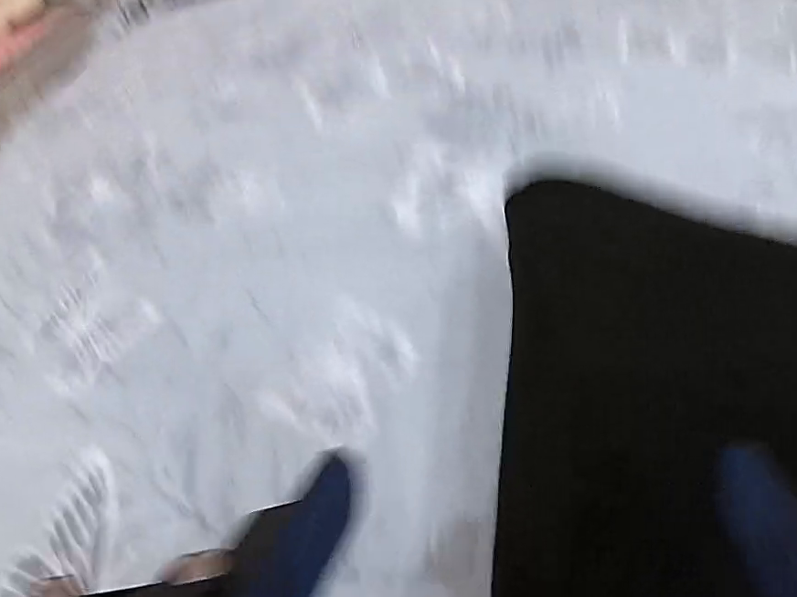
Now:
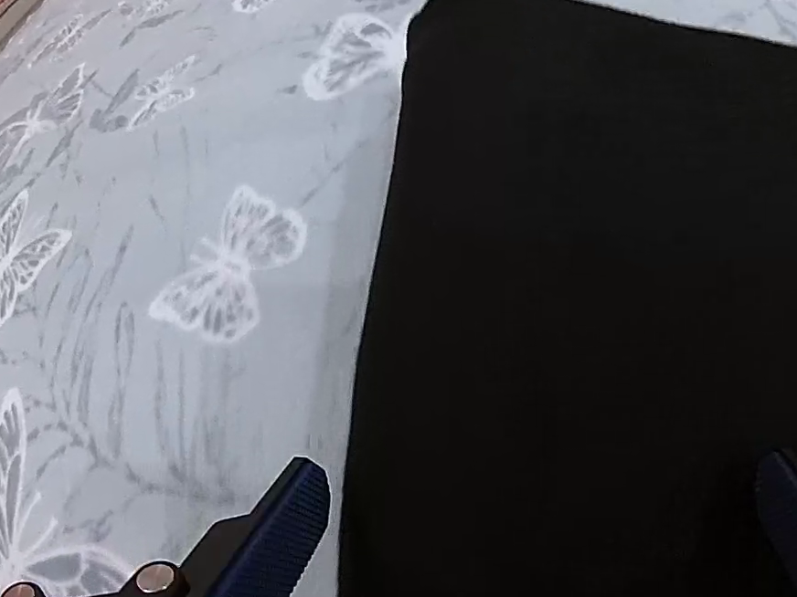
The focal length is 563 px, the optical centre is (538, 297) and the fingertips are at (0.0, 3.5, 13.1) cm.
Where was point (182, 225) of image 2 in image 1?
[286, 326]
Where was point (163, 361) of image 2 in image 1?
[276, 450]
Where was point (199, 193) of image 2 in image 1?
[300, 297]
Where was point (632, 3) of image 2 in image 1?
[678, 170]
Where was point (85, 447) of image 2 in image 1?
[193, 521]
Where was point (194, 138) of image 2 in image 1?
[289, 242]
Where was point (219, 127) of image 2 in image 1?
[313, 234]
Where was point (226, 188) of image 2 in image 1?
[328, 298]
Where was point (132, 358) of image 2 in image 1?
[242, 443]
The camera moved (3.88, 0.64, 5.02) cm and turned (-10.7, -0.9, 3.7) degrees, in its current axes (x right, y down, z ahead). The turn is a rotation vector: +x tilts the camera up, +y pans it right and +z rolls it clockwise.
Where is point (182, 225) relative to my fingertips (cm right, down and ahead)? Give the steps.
Match in image 1: (286, 326)
Lens distortion: too large to triangulate
Estimated depth ≈ 22.1 cm
Right of the camera ≈ -16.5 cm
Down from the camera ≈ -3.4 cm
Offset = (right, down, depth) - fingertips = (-16.5, -3.4, 22.1) - (0.0, 3.5, 13.1) = (-16.5, -6.9, 9.0) cm
Between the fingers? no
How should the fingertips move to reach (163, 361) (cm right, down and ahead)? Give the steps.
Match in image 1: (276, 450)
Lens distortion: too large to triangulate
Estimated depth ≈ 18.3 cm
Right of the camera ≈ -14.6 cm
Down from the camera ≈ 2.5 cm
Offset = (right, down, depth) - fingertips = (-14.6, 2.5, 18.3) - (0.0, 3.5, 13.1) = (-14.6, -1.0, 5.2) cm
Between the fingers? no
